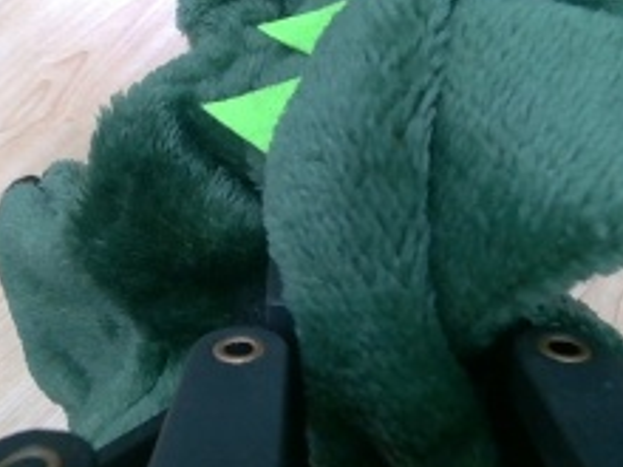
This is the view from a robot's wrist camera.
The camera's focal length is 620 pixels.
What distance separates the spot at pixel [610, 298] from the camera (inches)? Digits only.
10.2

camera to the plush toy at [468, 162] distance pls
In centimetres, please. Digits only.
7.5

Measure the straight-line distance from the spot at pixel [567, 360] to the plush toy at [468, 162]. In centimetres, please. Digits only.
2.6

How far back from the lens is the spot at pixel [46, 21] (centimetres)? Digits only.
32.9

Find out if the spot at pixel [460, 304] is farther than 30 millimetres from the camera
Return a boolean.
true

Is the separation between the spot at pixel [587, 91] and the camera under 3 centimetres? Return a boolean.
false

